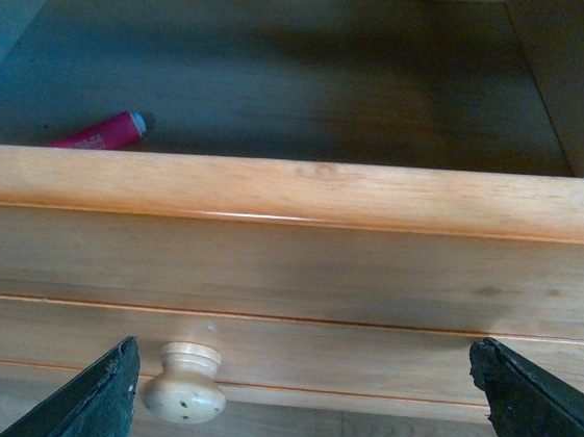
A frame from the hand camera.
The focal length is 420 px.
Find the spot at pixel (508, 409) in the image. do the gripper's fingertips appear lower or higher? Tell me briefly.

In the image, the gripper's fingertips appear higher than the spot at pixel (508, 409).

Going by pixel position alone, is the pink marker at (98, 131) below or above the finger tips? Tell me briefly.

The pink marker at (98, 131) appears above the finger tips in the picture.

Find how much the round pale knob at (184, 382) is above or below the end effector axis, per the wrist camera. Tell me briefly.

Around 0.009m down, I think.

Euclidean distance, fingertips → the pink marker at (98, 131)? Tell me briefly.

0.182m.

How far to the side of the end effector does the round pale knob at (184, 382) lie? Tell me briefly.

Something like 0.028m left.

